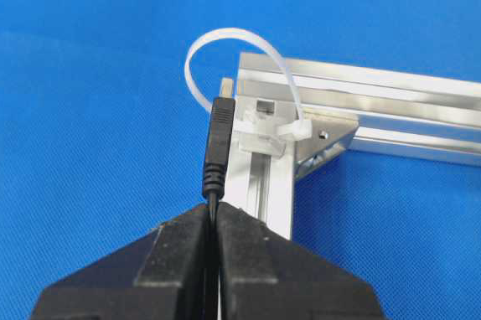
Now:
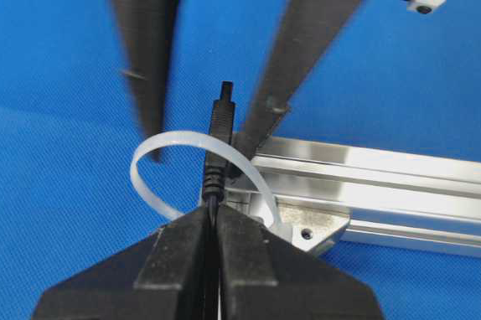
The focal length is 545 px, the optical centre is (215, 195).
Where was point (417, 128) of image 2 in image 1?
[419, 66]
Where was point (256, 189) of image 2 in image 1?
[280, 97]
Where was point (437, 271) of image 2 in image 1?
[431, 178]
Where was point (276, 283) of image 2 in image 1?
on the gripper
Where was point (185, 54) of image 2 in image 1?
[218, 1]
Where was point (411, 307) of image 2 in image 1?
[408, 204]
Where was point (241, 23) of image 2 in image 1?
out of view
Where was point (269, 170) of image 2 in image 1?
hidden
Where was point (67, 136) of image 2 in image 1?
[117, 62]
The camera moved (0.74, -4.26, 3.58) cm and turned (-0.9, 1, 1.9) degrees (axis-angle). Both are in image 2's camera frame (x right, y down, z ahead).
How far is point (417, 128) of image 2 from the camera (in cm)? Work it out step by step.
Match in image 1: (419, 66)
Lens distortion: small
With the camera's turn undone = (419, 66) rotated by (0.9, -1, -1.9) degrees = (404, 51)
Parallax in y = 51 - 128 = -77 px
Pixels from centre = 51 - 195 = -144 px
Depth = (focal length * move down - pixels from centre * move ahead) / parallax = (545 * (-4.26) - (-144) * 3.58) / (-77) = (-2321.7 - (-515.52)) / (-77) = -1806.18 / (-77) = 23.5 cm
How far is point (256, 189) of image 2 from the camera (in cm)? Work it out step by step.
Match in image 1: (280, 97)
Lens distortion: small
With the camera's turn undone = (280, 97) rotated by (0.9, -1, -1.9) degrees = (267, 86)
Parallax in y = 86 - 189 = -103 px
Pixels from centre = 86 - 195 = -109 px
Depth = (focal length * move down - pixels from centre * move ahead) / parallax = (545 * (-4.26) - (-109) * 3.58) / (-103) = (-2321.7 - (-390.22)) / (-103) = -1931.48 / (-103) = 18.8 cm
